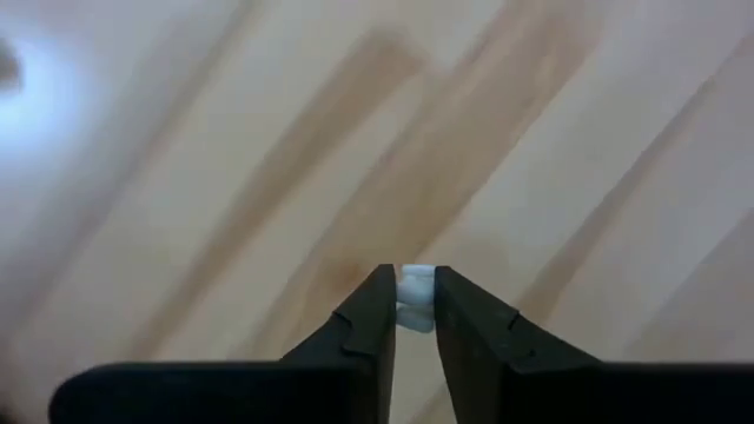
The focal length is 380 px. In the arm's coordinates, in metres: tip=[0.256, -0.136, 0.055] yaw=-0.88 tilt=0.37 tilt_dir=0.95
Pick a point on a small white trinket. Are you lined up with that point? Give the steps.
Small white trinket: pixel (415, 289)
Where the gripper would land: (415, 281)
Error right in the picture ≈ 0.000 m
Error up in the picture ≈ -0.001 m
Picture right, in the arm's axes = (cos(yaw), sin(yaw)) = (cos(-0.88), sin(-0.88)) = (0.637, -0.771)
Picture up, in the arm's axes = (-sin(yaw), cos(yaw)) = (0.771, 0.637)
Move = error right × picture right + error up × picture up = 0.000 × (0.637, -0.771) + (-0.001) × (0.771, 0.637) = (-0.001, -0.001) m
New position = tip + move = (0.256, -0.136) + (-0.001, -0.001) = (0.255, -0.137) m
Length of the move = √((-0.001)² + (-0.001)²) = 0.001 m
Lined up (within 0.02 m)? 0.001 < 0.02, so yes
